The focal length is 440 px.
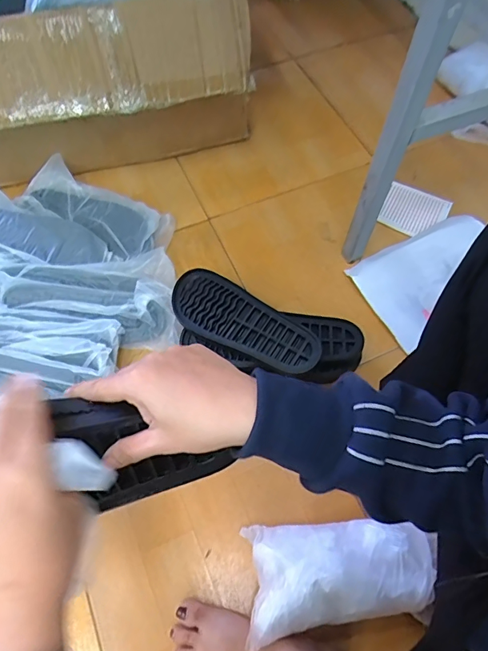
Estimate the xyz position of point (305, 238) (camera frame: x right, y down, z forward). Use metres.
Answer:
(0.122, -0.172, 0.870)

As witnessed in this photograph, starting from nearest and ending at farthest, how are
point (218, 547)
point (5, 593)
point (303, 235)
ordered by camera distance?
point (5, 593)
point (218, 547)
point (303, 235)

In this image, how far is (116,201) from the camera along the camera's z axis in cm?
87.2

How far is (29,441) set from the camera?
285 millimetres

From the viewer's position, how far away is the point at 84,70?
2.303ft

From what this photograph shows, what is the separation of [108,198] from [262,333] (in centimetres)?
44.6

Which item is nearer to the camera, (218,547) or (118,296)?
(218,547)

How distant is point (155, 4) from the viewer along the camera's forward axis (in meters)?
0.683

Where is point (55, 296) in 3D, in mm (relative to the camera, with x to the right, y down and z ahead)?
(-324, -50, 753)

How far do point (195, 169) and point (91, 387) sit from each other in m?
0.710

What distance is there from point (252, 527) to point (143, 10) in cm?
78.4

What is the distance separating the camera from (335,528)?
1.842ft

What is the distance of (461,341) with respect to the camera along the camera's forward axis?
41.1 cm

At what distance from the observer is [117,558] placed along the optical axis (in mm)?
616

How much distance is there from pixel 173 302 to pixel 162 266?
0.099 metres

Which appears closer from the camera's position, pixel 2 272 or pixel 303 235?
pixel 2 272

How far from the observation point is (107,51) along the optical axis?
0.697m

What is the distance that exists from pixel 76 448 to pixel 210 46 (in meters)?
0.704

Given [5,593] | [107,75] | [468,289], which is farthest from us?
[107,75]

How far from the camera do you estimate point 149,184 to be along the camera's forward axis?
94.4 cm

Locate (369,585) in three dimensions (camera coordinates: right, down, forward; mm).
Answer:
(148, 306, 517)

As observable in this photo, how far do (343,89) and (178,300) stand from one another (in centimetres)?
69.8
